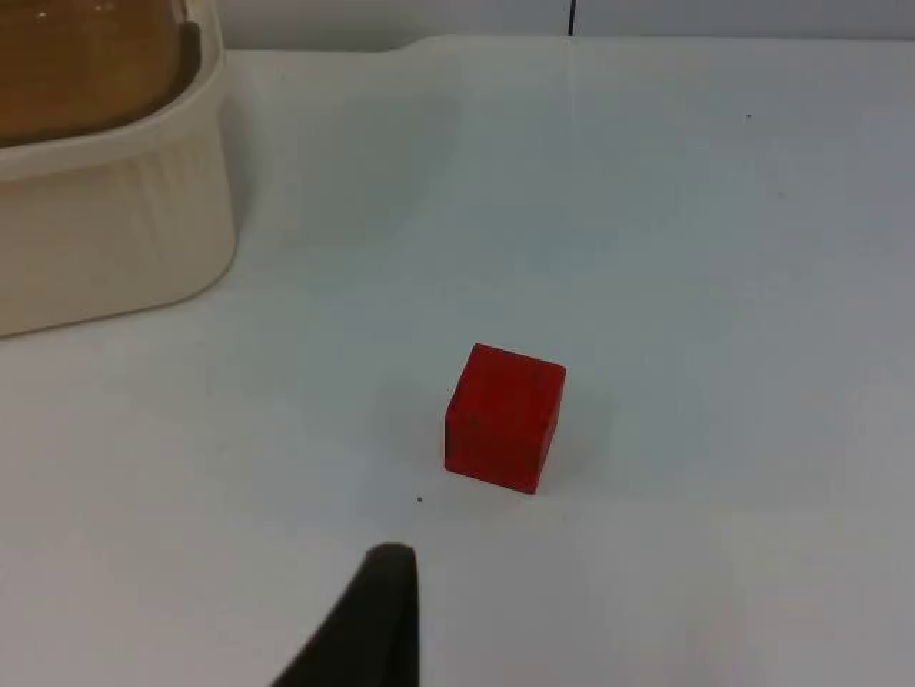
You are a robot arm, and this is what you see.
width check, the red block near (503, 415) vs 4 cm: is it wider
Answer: yes
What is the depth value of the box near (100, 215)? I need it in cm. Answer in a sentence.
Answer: In camera coordinates, the box near (100, 215) has a depth of 45.4 cm.
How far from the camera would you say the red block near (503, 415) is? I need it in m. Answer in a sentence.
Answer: The red block near (503, 415) sits 0.410 m from the camera.
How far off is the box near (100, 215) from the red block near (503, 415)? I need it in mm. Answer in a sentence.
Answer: The direct distance between the red block near (503, 415) and the box near (100, 215) works out to 234 mm.
